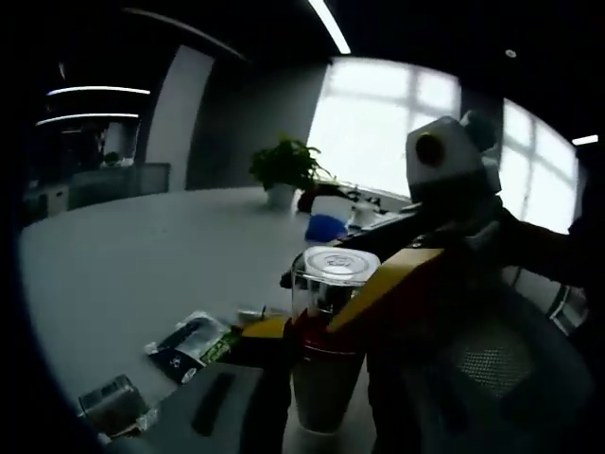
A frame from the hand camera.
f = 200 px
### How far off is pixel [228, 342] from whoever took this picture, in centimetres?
Approximately 19.4 cm

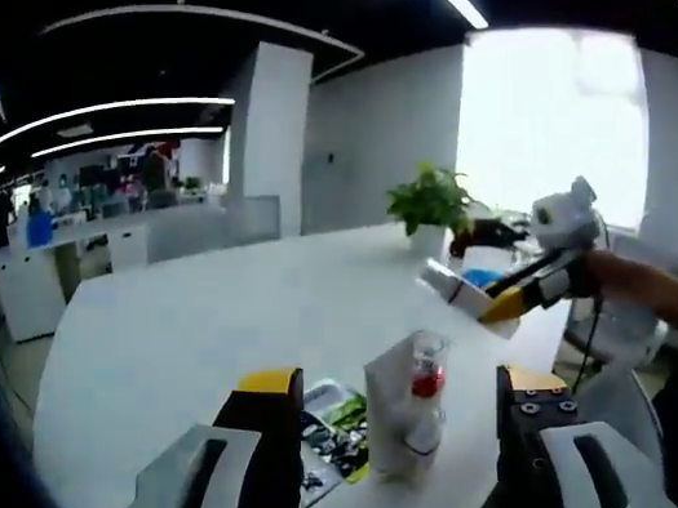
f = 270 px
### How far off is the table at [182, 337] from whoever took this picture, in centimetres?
Approximately 48.6 cm

